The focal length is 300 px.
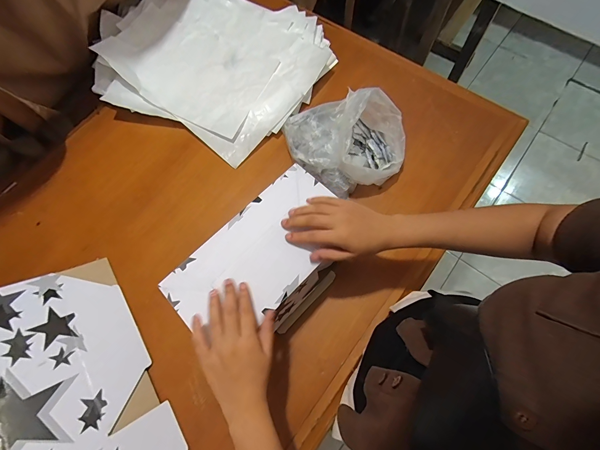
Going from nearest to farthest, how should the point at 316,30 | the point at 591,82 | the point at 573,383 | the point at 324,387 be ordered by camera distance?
the point at 573,383 → the point at 324,387 → the point at 316,30 → the point at 591,82

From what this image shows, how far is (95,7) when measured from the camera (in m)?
0.59

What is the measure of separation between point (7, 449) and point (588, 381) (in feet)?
1.98

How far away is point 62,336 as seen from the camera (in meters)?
0.47

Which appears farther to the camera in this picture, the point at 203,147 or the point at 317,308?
the point at 203,147

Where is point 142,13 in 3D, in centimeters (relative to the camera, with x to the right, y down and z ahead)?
(-35.8, -48.1, 68.4)

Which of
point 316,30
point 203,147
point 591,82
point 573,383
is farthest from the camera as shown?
point 591,82

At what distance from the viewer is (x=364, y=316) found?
1.667ft

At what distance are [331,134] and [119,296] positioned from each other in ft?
1.56

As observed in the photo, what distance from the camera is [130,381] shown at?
47.6 centimetres

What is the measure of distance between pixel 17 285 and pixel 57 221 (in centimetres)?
14.6

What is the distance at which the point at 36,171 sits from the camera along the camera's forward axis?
2.078 feet

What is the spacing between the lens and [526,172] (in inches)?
53.76

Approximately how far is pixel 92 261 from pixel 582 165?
72.30 inches

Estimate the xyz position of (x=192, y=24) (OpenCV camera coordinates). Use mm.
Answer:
(-250, -465, 696)

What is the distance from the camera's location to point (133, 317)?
52.5cm

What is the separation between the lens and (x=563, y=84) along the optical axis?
1.46 metres

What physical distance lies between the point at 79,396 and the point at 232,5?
0.84 metres

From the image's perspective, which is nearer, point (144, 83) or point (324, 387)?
point (324, 387)

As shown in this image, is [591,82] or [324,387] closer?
[324,387]

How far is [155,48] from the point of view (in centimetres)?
66.3

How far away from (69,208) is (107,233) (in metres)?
0.10

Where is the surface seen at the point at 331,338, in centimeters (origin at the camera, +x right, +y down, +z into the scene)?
(5.3, 18.9, 50.1)
